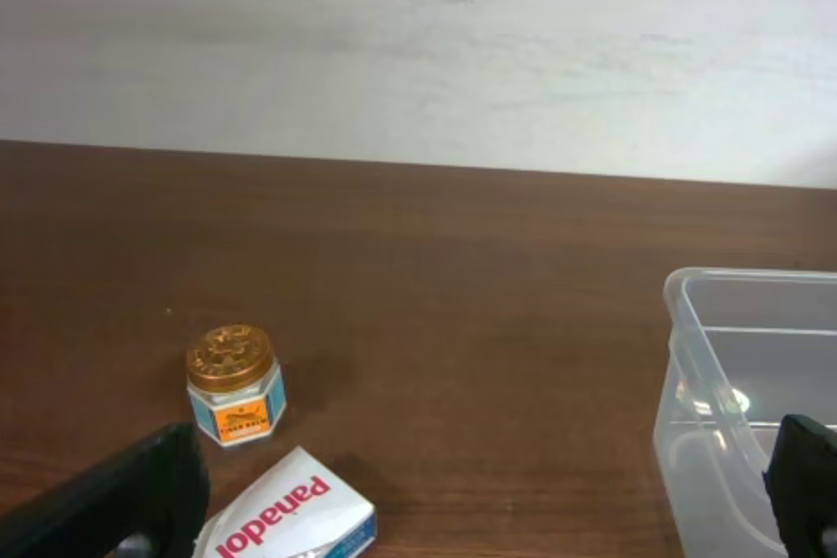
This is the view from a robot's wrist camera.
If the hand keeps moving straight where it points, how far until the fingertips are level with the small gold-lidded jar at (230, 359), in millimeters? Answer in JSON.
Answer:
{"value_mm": 152}
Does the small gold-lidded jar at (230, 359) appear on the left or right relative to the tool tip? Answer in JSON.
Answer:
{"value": "left"}
